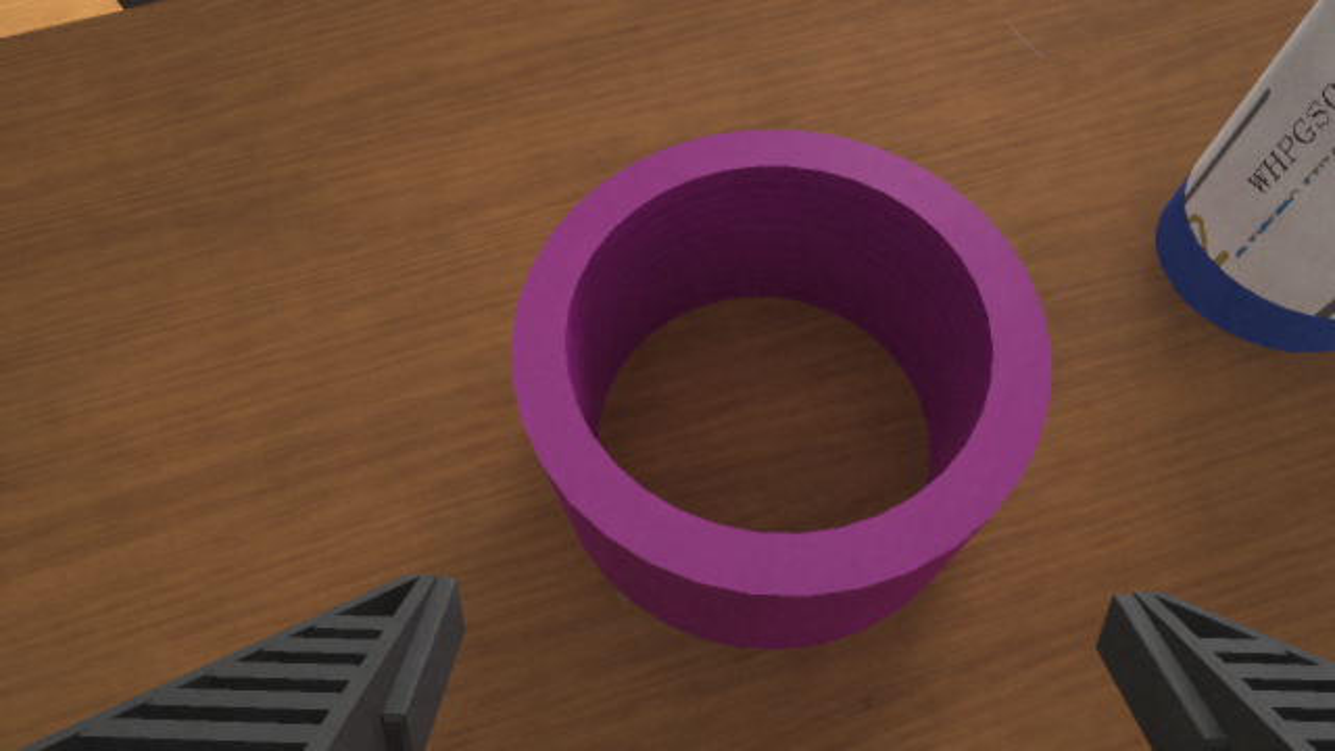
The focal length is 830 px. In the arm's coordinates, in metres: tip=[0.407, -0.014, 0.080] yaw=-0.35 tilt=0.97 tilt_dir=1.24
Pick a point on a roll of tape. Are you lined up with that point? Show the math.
Roll of tape: at (808, 251)
Going straight down, the gripper lands at: (750, 696)
Error right in the image ≈ 0.014 m
Error up in the image ≈ 0.093 m
Image right, in the arm's axes = (cos(yaw), sin(yaw)) = (cos(-0.35), sin(-0.35)) = (0.939, -0.343)
Image up, in the arm's axes = (-sin(yaw), cos(yaw)) = (0.343, 0.939)
Move = error right × image right + error up × image up = 0.014 × (0.939, -0.343) + 0.093 × (0.343, 0.939) = (0.045, 0.083) m
Goal = tip + move = (0.407, -0.014) + (0.045, 0.083) = (0.452, 0.069) m
Distance to move = √(0.045² + 0.083²) = 0.094 m
Lined up (within 0.02 m)? 0.094 ≥ 0.02, so no
